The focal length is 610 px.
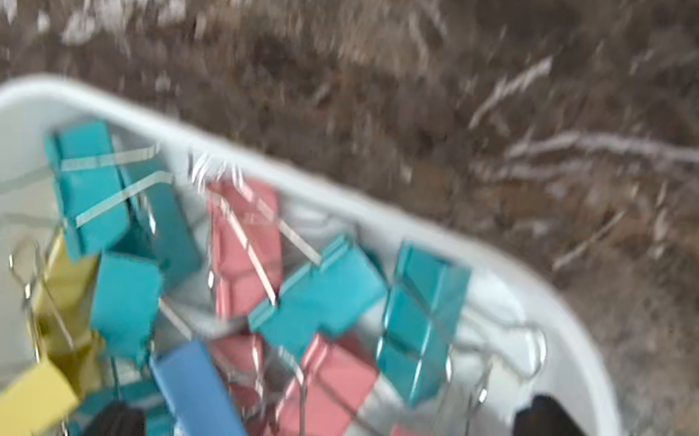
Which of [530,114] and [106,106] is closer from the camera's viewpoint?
[106,106]

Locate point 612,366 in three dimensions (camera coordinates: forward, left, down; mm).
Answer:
(238, -94, 47)

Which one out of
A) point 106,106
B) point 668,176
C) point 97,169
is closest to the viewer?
point 106,106

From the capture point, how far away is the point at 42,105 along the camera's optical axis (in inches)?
8.80

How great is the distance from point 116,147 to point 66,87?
5.0 cm

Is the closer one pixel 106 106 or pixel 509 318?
pixel 106 106

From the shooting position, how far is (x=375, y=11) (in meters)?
0.240

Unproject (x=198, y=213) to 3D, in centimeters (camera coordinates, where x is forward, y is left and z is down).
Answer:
(26.7, 6.7, -0.3)

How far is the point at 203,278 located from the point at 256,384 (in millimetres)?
50

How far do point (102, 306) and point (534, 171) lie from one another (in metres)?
0.173

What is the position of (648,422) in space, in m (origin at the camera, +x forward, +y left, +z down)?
(0.238, -0.105, 0.064)

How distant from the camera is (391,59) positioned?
24.2 cm

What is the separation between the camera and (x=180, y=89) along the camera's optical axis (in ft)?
0.876

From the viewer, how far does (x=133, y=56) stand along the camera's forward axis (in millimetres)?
271

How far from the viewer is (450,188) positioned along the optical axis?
0.243 metres

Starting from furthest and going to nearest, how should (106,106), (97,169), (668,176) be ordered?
(97,169) > (668,176) > (106,106)

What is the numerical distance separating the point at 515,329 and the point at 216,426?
113mm

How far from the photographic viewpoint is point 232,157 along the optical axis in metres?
0.191

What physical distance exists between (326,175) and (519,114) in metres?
0.081

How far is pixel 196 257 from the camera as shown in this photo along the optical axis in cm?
26.4

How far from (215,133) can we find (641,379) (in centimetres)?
18.7

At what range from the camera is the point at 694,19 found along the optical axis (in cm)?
21.4

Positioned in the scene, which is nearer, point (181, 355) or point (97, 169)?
point (181, 355)
